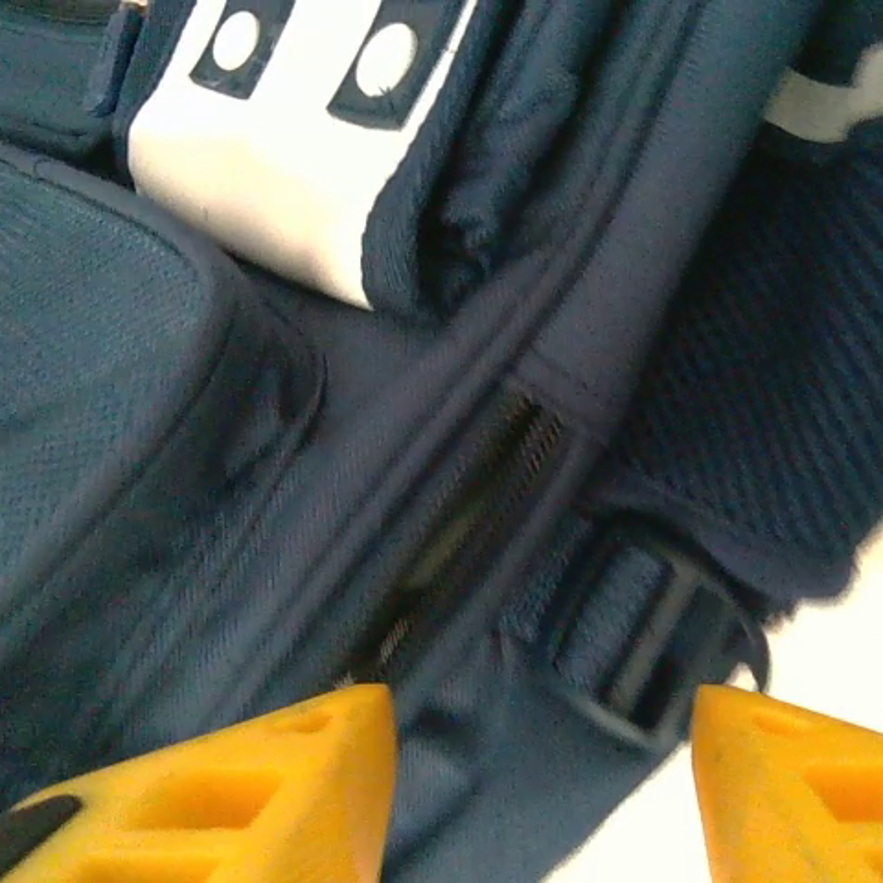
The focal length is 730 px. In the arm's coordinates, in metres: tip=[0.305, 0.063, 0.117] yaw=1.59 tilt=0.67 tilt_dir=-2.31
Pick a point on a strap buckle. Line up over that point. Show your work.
Strap buckle: pixel (659, 635)
Spot straight below the gripper: (636, 659)
Gap right in the image ≈ 0.004 m
Gap up in the image ≈ 0.004 m
Image right, in the arm's axes = (cos(yaw), sin(yaw)) = (cos(1.59), sin(1.59)) = (-0.019, 1.000)
Image up, in the arm's axes = (-sin(yaw), cos(yaw)) = (-1.000, -0.019)
Move = gap right × image right + gap up × image up = 0.004 × (-0.019, 1.000) + 0.004 × (-1.000, -0.019) = (-0.004, 0.004) m
New position = tip + move = (0.305, 0.063) + (-0.004, 0.004) = (0.301, 0.067) m
Distance to move = √((-0.004)² + 0.004²) = 0.006 m
Lined up already (within 0.02 m)? 0.006 < 0.02, so yes
